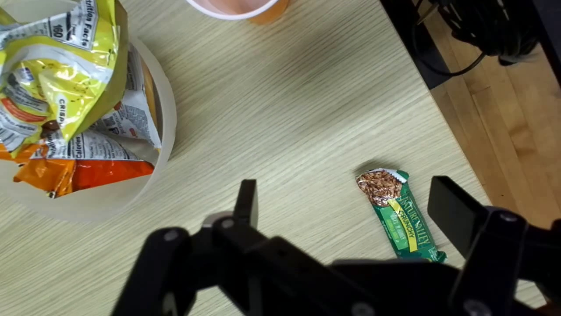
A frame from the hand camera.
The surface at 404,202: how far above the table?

2.4cm

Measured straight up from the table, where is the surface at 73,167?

10.0cm

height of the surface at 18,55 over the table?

13.7cm

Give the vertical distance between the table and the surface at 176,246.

26.3cm

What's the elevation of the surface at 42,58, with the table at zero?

12.4cm

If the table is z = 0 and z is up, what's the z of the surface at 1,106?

13.7cm

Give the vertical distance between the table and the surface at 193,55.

0.0cm

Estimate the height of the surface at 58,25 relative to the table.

13.6cm

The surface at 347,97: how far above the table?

0.0cm

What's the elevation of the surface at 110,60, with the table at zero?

12.5cm

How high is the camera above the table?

34.9cm

